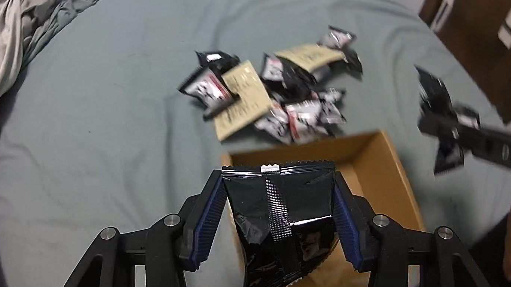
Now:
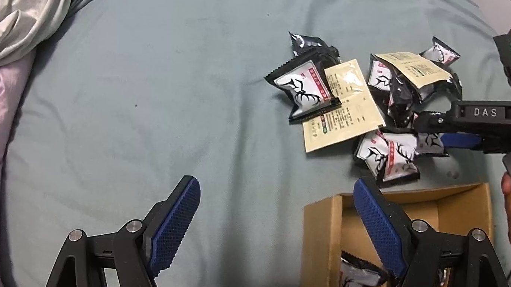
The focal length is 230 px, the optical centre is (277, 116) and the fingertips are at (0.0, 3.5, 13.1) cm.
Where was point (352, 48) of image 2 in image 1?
[252, 53]
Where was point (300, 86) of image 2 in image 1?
[205, 91]
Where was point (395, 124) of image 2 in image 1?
[292, 104]
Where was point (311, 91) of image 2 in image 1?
[213, 93]
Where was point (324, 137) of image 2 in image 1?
[230, 126]
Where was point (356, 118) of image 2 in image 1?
[251, 106]
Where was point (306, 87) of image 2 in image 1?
[209, 90]
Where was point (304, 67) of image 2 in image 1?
[205, 75]
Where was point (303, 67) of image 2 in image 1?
[204, 75]
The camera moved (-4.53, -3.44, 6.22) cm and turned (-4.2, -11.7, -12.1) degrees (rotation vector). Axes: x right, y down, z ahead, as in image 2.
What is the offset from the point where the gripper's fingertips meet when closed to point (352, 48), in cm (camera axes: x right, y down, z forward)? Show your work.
Match in image 1: (252, 53)
Lens distortion: too large to triangulate
Depth by eye ≈ 30.1 cm
Right of the camera ≈ 10.5 cm
Down from the camera ≈ -9.5 cm
From the fingertips = (right, down, depth) − fingertips = (10.5, -9.5, 30.1) − (0.0, 3.5, 13.1) = (10.5, -13.0, 17.0) cm
If I closed now, would that point be between the fingertips? no
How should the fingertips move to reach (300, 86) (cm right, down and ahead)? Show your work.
Match in image 1: (205, 91)
Lens distortion: too large to triangulate
Depth by eye ≈ 22.2 cm
Right of the camera = (x − centre x) × depth / focal length = (300 − 277) × 22.2 / 230 = 2.2 cm
Down from the camera = (y − centre y) × depth / focal length = (86 − 116) × 22.2 / 230 = -2.9 cm
From the fingertips = (right, down, depth) − fingertips = (2.2, -2.9, 22.2) − (0.0, 3.5, 13.1) = (2.2, -6.4, 9.1) cm
If I closed now, would that point be between the fingertips? no
